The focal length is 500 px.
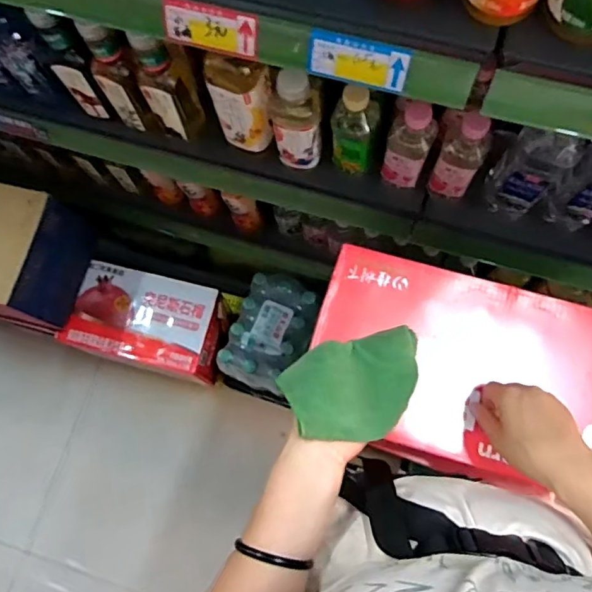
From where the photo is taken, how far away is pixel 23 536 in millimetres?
1441

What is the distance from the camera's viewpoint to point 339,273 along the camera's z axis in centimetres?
60.4

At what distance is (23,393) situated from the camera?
160.3 cm

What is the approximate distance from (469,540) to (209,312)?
0.821 meters

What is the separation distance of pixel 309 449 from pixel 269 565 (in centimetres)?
9.9

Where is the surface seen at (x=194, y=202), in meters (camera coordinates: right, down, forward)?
(-0.218, -0.200, 1.079)

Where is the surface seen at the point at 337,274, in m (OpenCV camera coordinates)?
(0.051, -0.026, 0.604)

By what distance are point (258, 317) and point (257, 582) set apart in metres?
0.692

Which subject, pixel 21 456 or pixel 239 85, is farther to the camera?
pixel 21 456

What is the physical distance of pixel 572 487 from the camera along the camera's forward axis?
1.366 feet

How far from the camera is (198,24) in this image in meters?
0.457

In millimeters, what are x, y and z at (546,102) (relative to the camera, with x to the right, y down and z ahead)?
(215, -166, 421)

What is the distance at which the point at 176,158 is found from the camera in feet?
2.853

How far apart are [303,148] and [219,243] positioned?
0.546 m

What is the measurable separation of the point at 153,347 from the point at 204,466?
54.9cm

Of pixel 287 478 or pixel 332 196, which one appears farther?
pixel 332 196

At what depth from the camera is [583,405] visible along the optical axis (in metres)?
0.546

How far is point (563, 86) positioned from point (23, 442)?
1.683 m

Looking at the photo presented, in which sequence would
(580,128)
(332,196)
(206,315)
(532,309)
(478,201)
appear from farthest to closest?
1. (206,315)
2. (332,196)
3. (478,201)
4. (532,309)
5. (580,128)

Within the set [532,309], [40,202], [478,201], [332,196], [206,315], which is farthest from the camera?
[206,315]

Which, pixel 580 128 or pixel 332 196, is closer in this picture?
pixel 580 128

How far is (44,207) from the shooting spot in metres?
0.967

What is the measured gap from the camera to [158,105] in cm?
72.1
